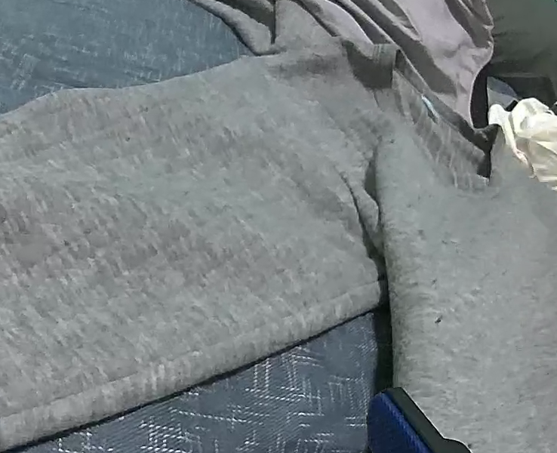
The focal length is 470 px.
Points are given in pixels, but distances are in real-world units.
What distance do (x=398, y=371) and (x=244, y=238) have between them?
0.090 metres

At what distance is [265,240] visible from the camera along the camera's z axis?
0.215m

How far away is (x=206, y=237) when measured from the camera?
19.7 centimetres

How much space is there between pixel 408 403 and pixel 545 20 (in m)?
1.175

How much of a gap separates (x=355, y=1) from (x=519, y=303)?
0.314 m

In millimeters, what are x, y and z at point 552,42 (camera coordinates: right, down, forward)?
(680, -433, 918)

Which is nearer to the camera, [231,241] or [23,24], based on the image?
[231,241]

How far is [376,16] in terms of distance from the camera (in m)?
0.433

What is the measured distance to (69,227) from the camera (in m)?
0.165

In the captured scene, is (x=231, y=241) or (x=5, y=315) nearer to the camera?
(x=5, y=315)

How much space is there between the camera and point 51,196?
0.166m

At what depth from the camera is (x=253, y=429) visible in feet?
0.563

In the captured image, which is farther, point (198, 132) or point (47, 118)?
point (198, 132)

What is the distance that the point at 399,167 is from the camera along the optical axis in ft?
0.983

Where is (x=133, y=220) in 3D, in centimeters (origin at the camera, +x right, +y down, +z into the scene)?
(-5.8, -0.2, 18.1)

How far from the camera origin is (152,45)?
33.5 centimetres

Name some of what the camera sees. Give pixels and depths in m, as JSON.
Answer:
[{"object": "grey sweatshirt", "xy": [39, 219], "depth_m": 0.159}]

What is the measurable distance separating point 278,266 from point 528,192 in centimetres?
34.0
